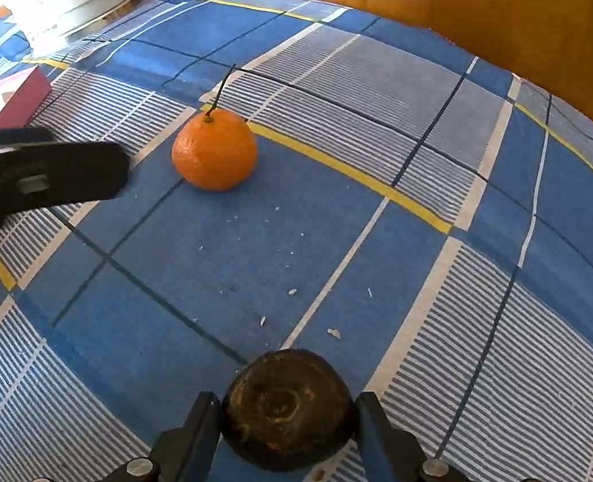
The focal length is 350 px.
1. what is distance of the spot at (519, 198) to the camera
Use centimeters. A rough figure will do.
It's 18 cm away.
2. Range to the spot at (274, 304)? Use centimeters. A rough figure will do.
Roughly 15 cm.
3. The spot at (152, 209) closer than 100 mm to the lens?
no
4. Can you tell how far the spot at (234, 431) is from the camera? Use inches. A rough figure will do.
It's roughly 4 in from the lens.
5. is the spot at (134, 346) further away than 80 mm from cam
yes
